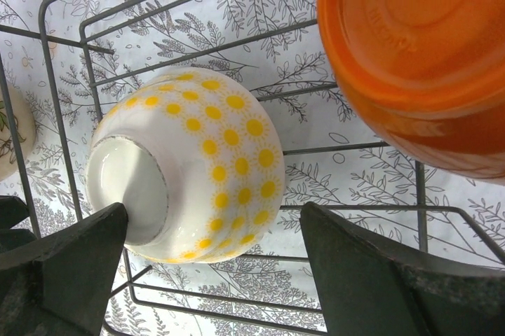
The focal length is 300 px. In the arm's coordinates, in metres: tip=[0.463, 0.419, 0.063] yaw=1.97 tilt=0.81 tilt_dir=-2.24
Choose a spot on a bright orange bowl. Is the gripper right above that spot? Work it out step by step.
Bright orange bowl: pixel (417, 52)
Spot straight below the gripper: (213, 208)
Gap right in the image ≈ 0.075 m
Gap up in the image ≈ 0.060 m
Image right, in the arm's axes = (cos(yaw), sin(yaw)) = (cos(1.97), sin(1.97)) = (-0.389, 0.921)
Image up, in the arm's axes = (-sin(yaw), cos(yaw)) = (-0.921, -0.389)
Move = gap right × image right + gap up × image up = 0.075 × (-0.389, 0.921) + 0.060 × (-0.921, -0.389) = (-0.084, 0.046) m
Target = tip + move = (0.463, 0.419) + (-0.084, 0.046) = (0.379, 0.465) m
Distance to move = √((-0.084)² + 0.046²) = 0.096 m
Lined up (within 0.02 m)? 0.096 ≥ 0.02, so no
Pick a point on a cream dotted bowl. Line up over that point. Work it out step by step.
Cream dotted bowl: pixel (186, 162)
Spot straight below the gripper: (213, 208)
Gap right in the image ≈ -0.002 m
Gap up in the image ≈ 0.026 m
Image right, in the arm's axes = (cos(yaw), sin(yaw)) = (cos(1.97), sin(1.97)) = (-0.389, 0.921)
Image up, in the arm's axes = (-sin(yaw), cos(yaw)) = (-0.921, -0.389)
Move = gap right × image right + gap up × image up = -0.002 × (-0.389, 0.921) + 0.026 × (-0.921, -0.389) = (-0.023, -0.012) m
Target = tip + move = (0.463, 0.419) + (-0.023, -0.012) = (0.440, 0.407) m
Distance to move = √((-0.023)² + (-0.012)²) = 0.026 m
Already lined up (within 0.02 m)? 0.026 ≥ 0.02, so no
